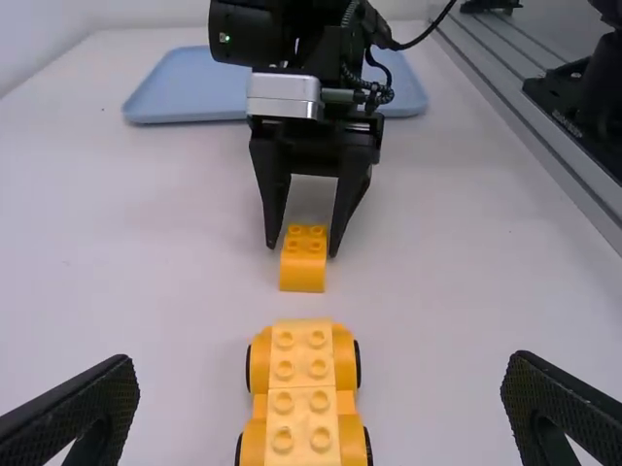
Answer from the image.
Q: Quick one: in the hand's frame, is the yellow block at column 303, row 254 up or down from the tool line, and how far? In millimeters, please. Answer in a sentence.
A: For the arm to point straight at the yellow block at column 303, row 254, its up/down shift in the tool frame is 54 mm down.
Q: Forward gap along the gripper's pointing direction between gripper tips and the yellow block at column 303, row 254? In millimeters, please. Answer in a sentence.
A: The gripper's remaining advance to be level with the yellow block at column 303, row 254 is 160 mm.
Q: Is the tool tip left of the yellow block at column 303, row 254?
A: No
